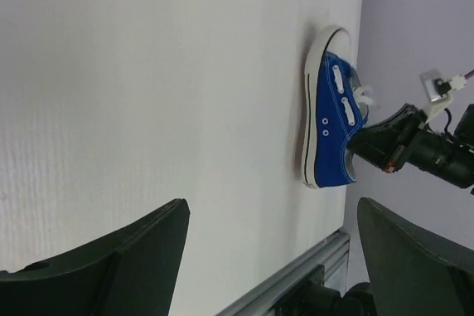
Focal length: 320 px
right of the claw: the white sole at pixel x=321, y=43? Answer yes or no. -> yes
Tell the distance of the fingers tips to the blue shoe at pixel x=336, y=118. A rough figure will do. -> The separation between the fingertips and the blue shoe at pixel x=336, y=118 measures 360mm.
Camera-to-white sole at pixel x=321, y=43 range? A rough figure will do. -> In this image, the depth of the white sole at pixel x=321, y=43 is roughly 494mm.
